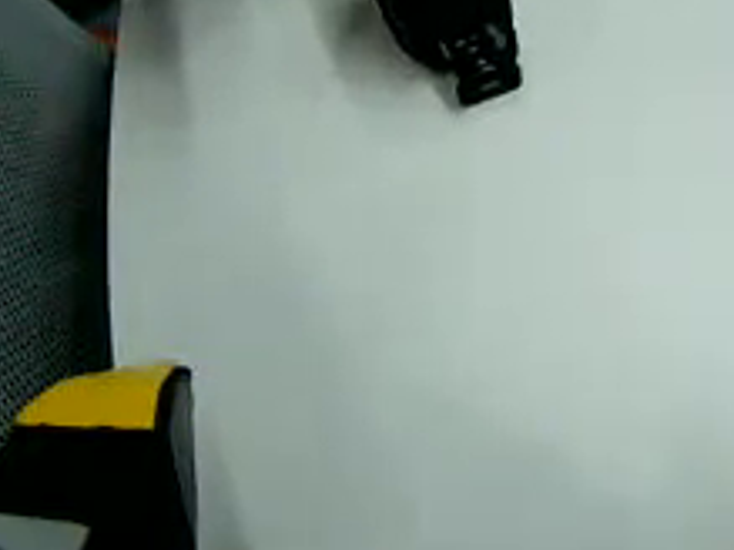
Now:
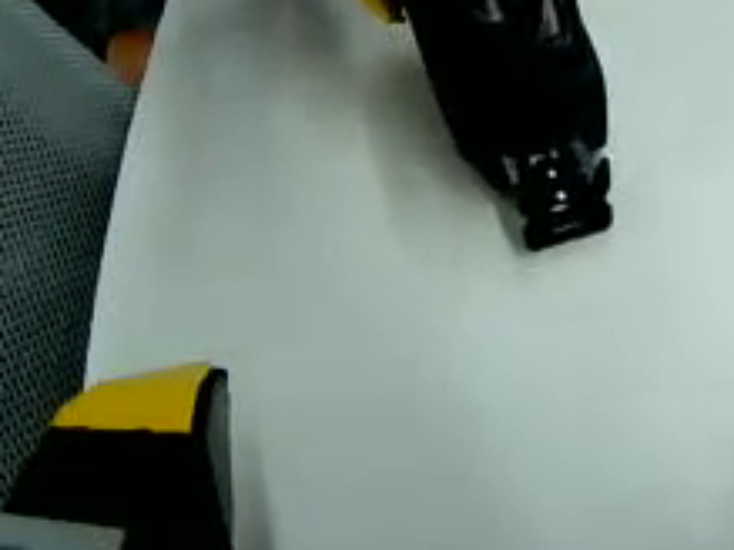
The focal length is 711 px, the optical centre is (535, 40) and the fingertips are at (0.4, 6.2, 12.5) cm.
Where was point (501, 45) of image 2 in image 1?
out of view
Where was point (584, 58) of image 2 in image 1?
out of view
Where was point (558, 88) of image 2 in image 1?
out of view
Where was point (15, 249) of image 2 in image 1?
[24, 198]
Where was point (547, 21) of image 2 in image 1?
out of view
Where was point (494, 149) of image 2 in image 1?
[431, 39]
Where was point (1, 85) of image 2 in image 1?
out of view
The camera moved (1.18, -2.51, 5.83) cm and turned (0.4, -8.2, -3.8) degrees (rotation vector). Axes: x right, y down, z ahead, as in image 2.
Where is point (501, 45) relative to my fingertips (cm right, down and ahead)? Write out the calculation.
Same point in image 1: out of view, so can't triangulate
Estimated depth: about 17.8 cm
Right of the camera = (x - centre x) * depth / focal length = (501 - 535) * 17.8 / 711 = -0.9 cm
Down from the camera = (y - centre y) * depth / focal length = (45 - 40) * 17.8 / 711 = 0.1 cm
From the fingertips = (right, down, depth) - fingertips = (-0.9, 0.1, 17.8) - (0.4, 6.2, 12.5) = (-1.3, -6.1, 5.3) cm
Would closing now pinch that exact spot? no
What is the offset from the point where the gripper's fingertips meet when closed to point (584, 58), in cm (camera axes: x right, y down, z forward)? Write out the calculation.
Same point in image 1: out of view, so can't triangulate
Estimated depth: about 18.7 cm
Right of the camera = (x - centre x) * depth / focal length = (584 - 535) * 18.7 / 711 = 1.3 cm
Down from the camera = (y - centre y) * depth / focal length = (58 - 40) * 18.7 / 711 = 0.5 cm
From the fingertips = (right, down, depth) - fingertips = (1.3, 0.5, 18.7) - (0.4, 6.2, 12.5) = (0.9, -5.7, 6.2) cm
Would closing now pinch that exact spot? no
